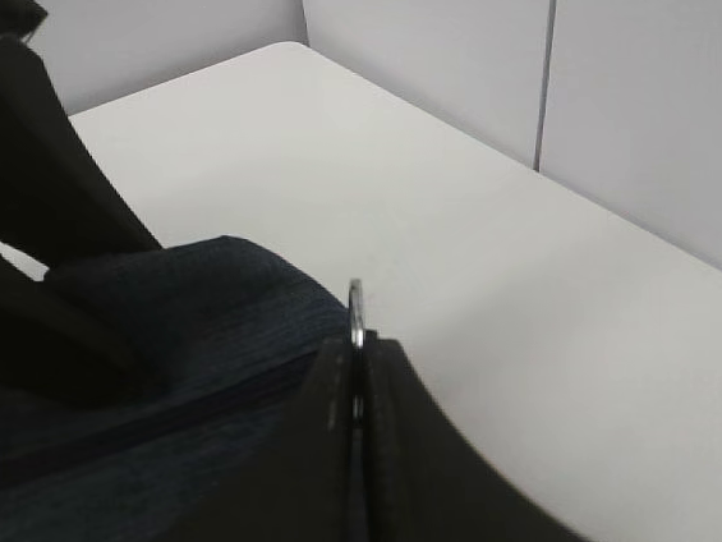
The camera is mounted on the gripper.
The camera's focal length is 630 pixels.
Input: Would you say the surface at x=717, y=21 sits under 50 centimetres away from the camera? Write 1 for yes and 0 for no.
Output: 1
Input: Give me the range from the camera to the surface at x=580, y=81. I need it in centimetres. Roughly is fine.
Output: About 45 centimetres.
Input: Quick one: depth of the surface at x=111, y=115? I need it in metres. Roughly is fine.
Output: About 0.70 metres.
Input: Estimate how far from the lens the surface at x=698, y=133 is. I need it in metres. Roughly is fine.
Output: About 0.39 metres.
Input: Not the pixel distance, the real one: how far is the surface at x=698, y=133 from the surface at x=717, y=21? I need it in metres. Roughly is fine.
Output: About 0.07 metres.
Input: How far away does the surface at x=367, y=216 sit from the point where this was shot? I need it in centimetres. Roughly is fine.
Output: About 50 centimetres.
